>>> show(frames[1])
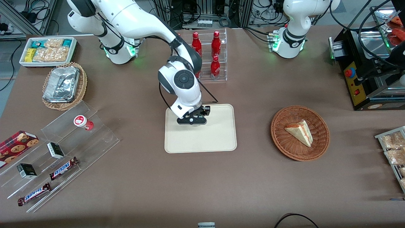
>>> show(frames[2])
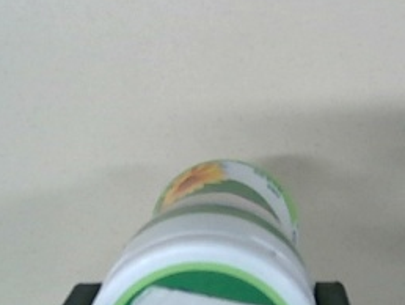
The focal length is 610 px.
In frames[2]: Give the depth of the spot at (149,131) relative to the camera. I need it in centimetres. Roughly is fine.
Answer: 27 cm, roughly.
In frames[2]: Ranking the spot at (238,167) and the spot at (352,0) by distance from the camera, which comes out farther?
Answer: It would be the spot at (352,0).
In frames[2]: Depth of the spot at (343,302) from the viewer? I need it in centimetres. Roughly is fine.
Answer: 13 cm, roughly.
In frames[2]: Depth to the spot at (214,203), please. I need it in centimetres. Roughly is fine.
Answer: Maybe 16 cm.
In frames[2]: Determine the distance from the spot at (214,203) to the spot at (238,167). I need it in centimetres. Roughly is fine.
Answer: The distance is about 5 cm.
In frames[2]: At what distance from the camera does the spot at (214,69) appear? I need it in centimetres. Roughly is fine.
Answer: 26 cm or so.
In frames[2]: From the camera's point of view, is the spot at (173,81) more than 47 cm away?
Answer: Nope
